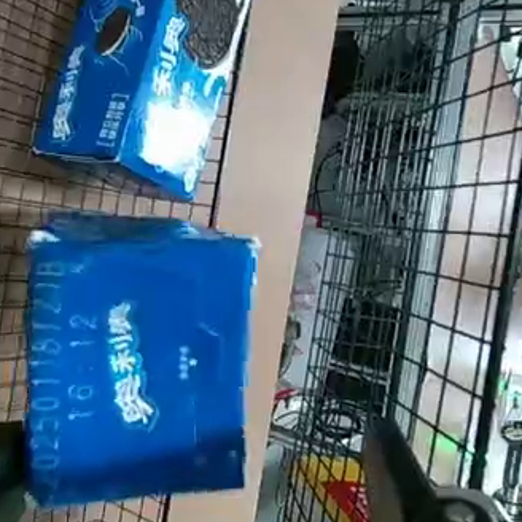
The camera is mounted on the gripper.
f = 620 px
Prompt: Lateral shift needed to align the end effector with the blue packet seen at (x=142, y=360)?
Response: Left by 1.1 centimeters

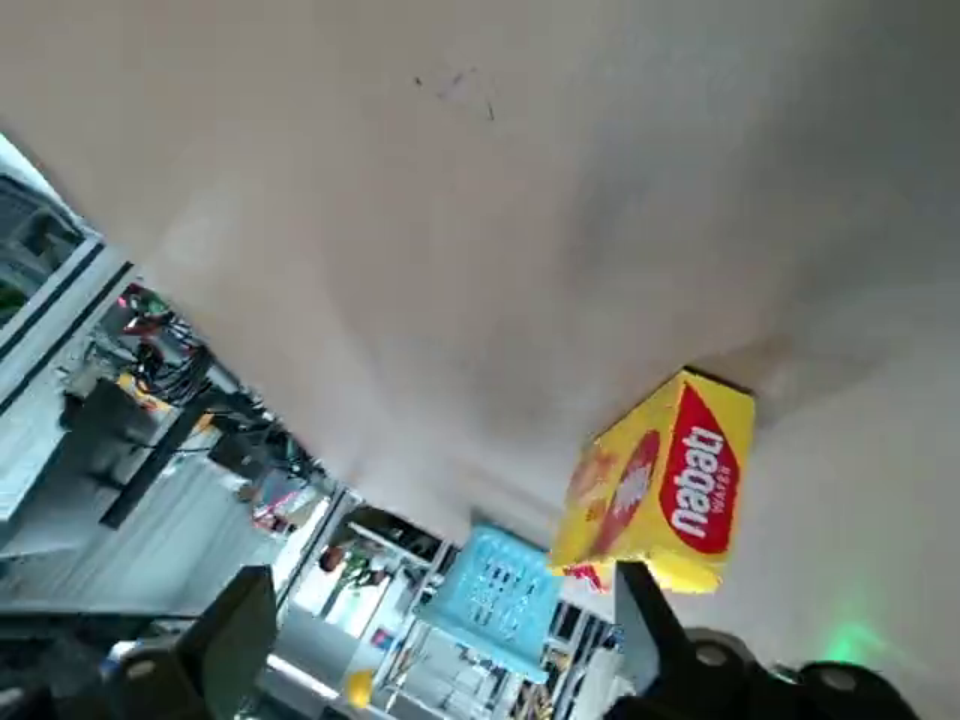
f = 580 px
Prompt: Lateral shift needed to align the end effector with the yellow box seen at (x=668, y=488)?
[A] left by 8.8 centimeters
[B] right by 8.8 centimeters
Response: [B]

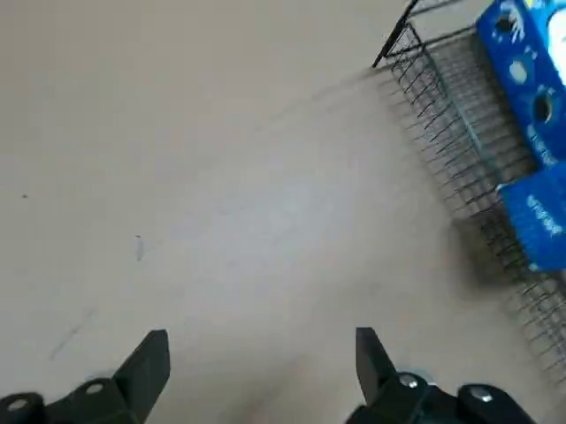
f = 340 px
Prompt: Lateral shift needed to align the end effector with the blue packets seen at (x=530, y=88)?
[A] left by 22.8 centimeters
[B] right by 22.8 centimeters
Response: [B]

